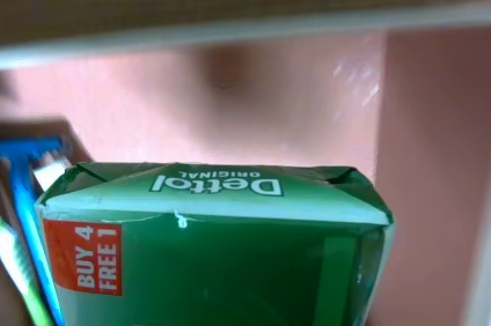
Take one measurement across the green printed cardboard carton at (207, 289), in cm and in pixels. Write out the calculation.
True size: about 4.8 cm
Edge pixels: (57, 289), (372, 289)
Apparent size = 372 - 57 = 315 px
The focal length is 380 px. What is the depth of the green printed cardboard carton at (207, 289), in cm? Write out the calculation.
Depth = focal length * true size / apparent size = 380 * 4.8 / 315 = 5.8 cm
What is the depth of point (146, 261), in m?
0.06
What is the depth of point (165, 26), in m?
0.16
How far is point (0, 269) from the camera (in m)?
0.19
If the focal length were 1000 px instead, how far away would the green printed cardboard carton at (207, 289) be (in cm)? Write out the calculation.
Depth = focal length * true size / apparent size = 1000 * 4.8 / 315 = 15.2 cm
